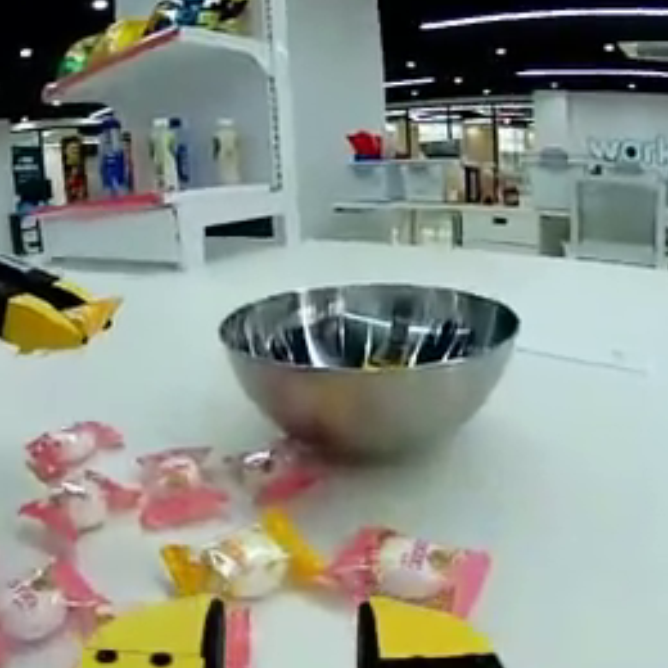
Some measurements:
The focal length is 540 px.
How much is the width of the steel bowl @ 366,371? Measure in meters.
I'd estimate 0.155 m.
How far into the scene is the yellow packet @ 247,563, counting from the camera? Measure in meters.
I'd say 0.237 m.
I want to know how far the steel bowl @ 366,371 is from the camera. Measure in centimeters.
Roughly 27.0 cm from the viewpoint.
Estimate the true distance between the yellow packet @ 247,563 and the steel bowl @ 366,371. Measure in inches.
That's roughly 4.4 in.
